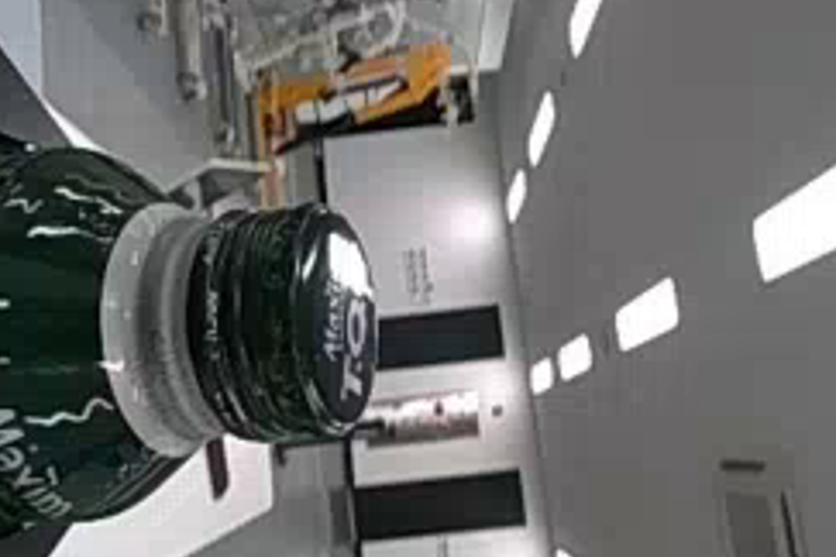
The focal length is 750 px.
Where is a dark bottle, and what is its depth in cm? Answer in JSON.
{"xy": [36, 328], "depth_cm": 11.3}
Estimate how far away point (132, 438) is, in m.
0.124
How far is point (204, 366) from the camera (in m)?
0.121
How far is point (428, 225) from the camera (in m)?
8.060
